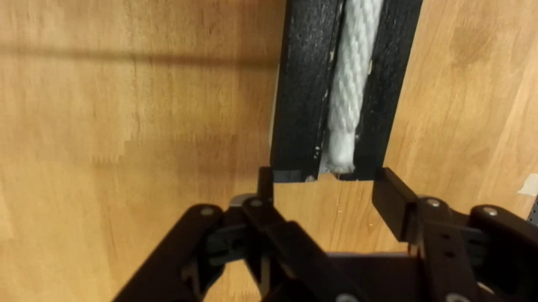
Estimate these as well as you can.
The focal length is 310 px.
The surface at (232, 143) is 0 inches above the table.
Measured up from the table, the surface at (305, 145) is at 2 inches.
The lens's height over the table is 8 inches.
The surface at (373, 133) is 2 inches above the table.
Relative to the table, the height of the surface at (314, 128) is 2 inches.
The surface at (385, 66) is 2 inches above the table.
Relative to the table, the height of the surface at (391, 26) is 2 inches.
